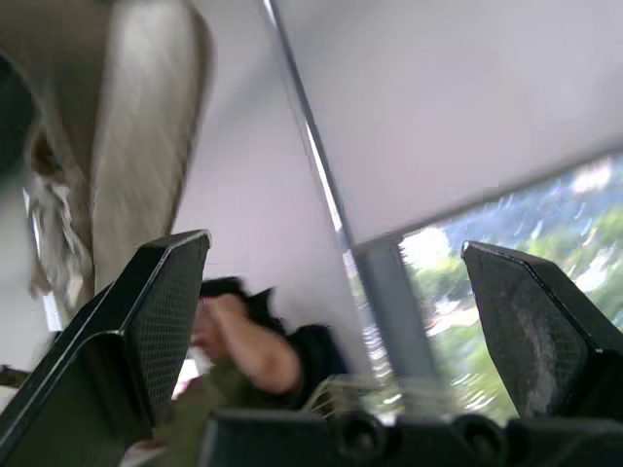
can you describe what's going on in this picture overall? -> it's a tilted view from a gripper, with its black jaws poking in from the left and right near the bottom. between them someone in an olive green top has an arm raised in front of their face, against a pale wall. on the right there's a window with bright greenery outside, and some beige fabric hangs at the upper left.
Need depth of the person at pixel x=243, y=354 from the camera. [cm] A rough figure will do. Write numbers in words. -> Eighty-eight centimetres.
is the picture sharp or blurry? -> it's pretty blurry, especially the background, while the gripper's jaws look clearer.
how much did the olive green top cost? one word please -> unknown
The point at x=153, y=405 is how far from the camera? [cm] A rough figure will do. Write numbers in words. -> Seven centimetres.
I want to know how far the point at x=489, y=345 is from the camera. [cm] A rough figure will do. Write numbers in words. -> Nine centimetres.
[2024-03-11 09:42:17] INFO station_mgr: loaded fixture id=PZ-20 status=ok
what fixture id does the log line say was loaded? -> the fixture id that was loaded is PZ-20.
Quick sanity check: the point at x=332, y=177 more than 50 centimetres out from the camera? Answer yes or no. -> Yes.
